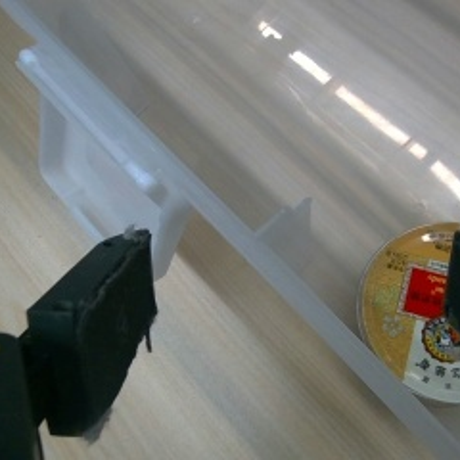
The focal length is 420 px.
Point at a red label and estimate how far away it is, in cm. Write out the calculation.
Pixel: (424, 301)
Endpoints: (421, 315), (428, 270)
Size in pixels = sqrt((428 - 421)^2 + (315 - 270)^2) = 46 px
Physical size ≈ 1.8 cm
Distance = focal length * physical size / size in pixels = 420 * 1.8 / 46 = 16.4 cm
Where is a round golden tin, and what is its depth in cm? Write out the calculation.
Pixel: (407, 330)
Endpoints: (416, 229), (432, 399)
Size in pixels = sqrt((432 - 416)^2 + (399 - 229)^2) = 171 px
Physical size ≈ 6.5 cm
Distance = focal length * physical size / size in pixels = 420 * 6.5 / 171 = 16.0 cm
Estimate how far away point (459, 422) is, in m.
0.175
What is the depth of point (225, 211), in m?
0.205
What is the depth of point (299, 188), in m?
0.207
